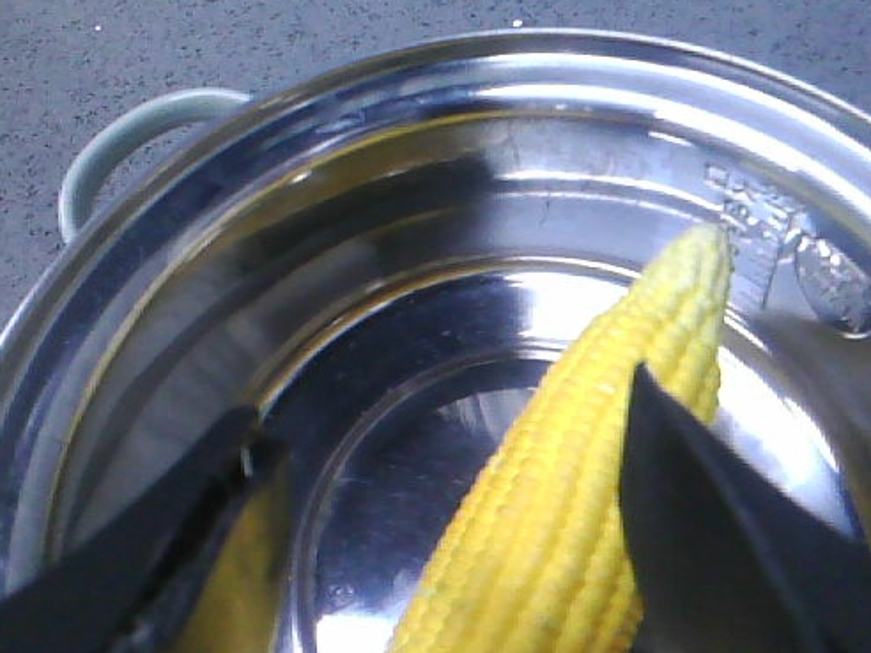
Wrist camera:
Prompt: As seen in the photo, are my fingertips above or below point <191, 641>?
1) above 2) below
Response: 1

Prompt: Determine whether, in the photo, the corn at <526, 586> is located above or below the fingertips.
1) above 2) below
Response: 2

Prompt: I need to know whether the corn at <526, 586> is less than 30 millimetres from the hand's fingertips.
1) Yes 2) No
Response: 2

